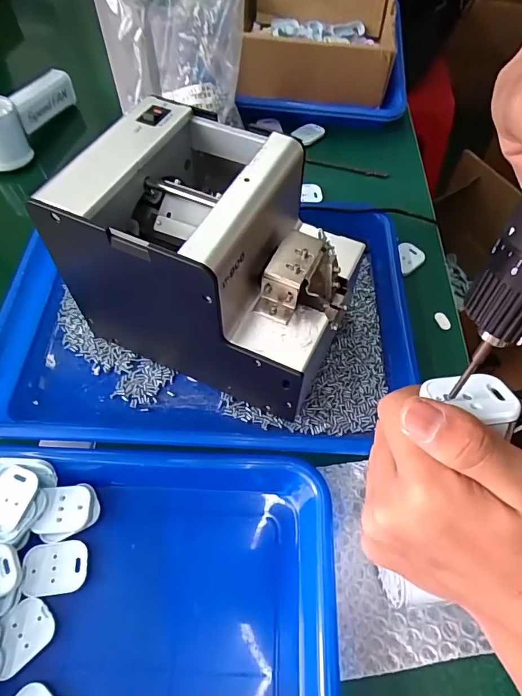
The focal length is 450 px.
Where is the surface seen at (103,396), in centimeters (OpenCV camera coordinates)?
(-12.3, 3.8, 34.8)

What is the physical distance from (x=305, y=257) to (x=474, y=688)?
11.00 inches

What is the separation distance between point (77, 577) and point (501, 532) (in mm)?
245

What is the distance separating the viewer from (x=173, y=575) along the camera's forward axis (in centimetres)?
28.9

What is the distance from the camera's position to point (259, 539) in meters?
0.30

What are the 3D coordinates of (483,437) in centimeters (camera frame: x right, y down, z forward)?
(8.9, 3.6, 17.8)

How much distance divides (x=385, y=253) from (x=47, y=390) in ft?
1.06

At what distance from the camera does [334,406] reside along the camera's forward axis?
34.9 cm

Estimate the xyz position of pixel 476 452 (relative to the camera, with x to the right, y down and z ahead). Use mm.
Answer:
(85, 41, 177)

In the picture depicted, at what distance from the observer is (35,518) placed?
28.8 cm

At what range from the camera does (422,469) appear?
0.19 metres

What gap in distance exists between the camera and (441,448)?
181 millimetres

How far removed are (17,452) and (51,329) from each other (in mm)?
115

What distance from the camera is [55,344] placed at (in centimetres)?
36.9

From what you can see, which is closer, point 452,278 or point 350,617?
point 350,617

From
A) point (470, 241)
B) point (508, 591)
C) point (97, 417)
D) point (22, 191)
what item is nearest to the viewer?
point (508, 591)

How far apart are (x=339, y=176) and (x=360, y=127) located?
0.278 ft

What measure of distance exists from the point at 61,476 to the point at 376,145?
48.3 centimetres

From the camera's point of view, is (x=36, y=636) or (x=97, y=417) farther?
(x=97, y=417)

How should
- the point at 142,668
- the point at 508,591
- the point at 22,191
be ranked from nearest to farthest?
the point at 508,591, the point at 142,668, the point at 22,191

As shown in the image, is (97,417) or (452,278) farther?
(452,278)

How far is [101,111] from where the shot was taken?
111.2 centimetres

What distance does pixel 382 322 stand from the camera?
1.292 feet
